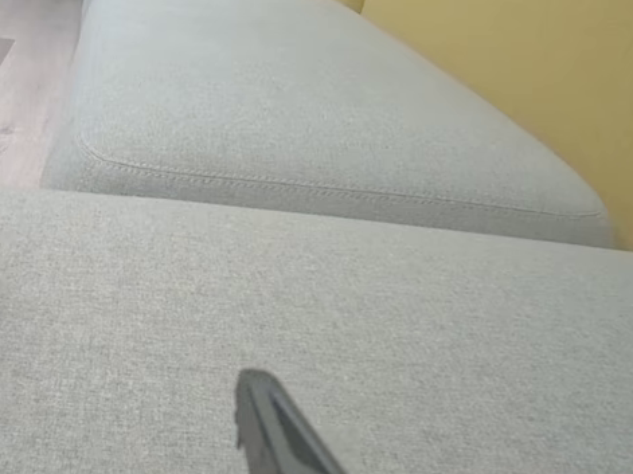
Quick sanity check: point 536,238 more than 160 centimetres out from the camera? No.
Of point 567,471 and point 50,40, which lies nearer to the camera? Point 567,471.
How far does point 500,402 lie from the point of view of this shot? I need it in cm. 31.1 centimetres.
